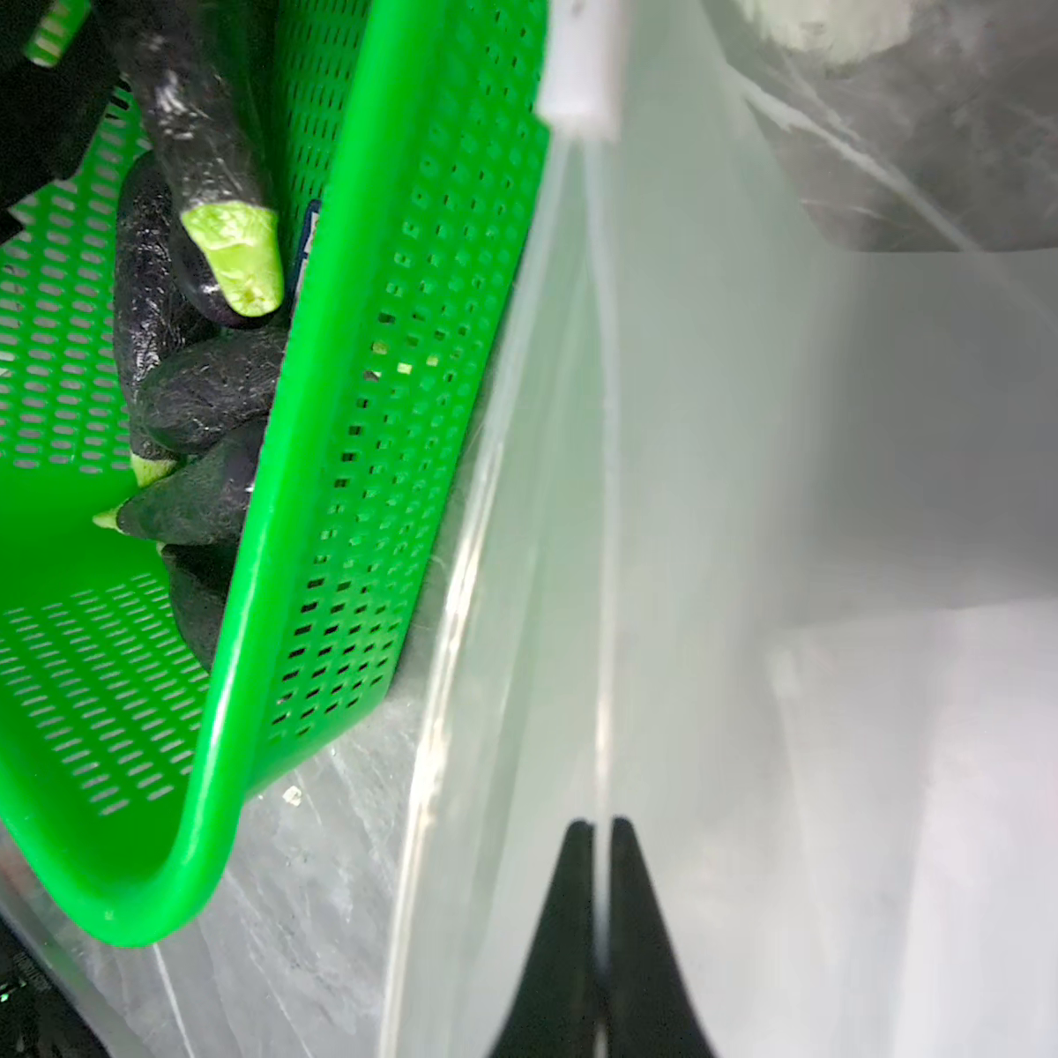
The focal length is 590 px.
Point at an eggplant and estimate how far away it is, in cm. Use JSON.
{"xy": [212, 383], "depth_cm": 24.9}
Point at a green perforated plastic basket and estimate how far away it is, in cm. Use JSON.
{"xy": [118, 751], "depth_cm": 22.3}
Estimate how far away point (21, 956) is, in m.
0.41
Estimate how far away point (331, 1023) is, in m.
0.27
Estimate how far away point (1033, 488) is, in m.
0.15
